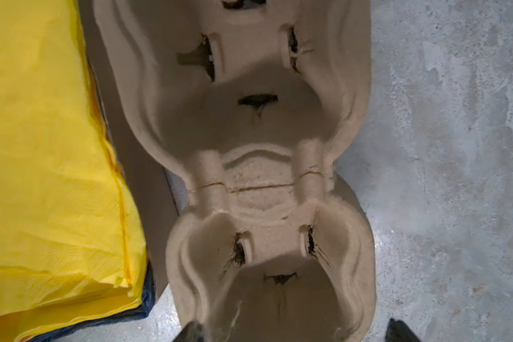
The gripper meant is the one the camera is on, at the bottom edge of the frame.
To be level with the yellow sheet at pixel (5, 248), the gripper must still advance 74 mm.
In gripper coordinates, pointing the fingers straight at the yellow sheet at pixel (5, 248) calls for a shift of 172 mm left and 28 mm down.
